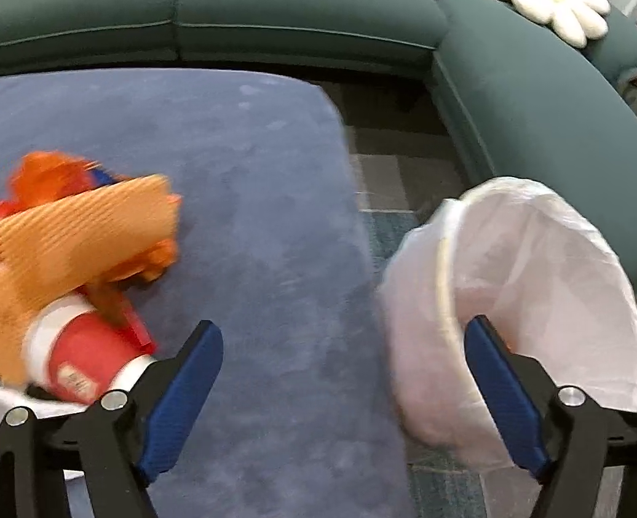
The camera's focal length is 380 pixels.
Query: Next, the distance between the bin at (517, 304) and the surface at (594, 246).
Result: Around 0.125 m
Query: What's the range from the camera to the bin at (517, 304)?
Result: Around 0.405 m
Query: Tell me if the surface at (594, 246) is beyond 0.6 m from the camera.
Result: No
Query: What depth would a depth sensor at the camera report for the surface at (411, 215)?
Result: Around 0.966 m
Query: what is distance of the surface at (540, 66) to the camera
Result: Around 0.763 m
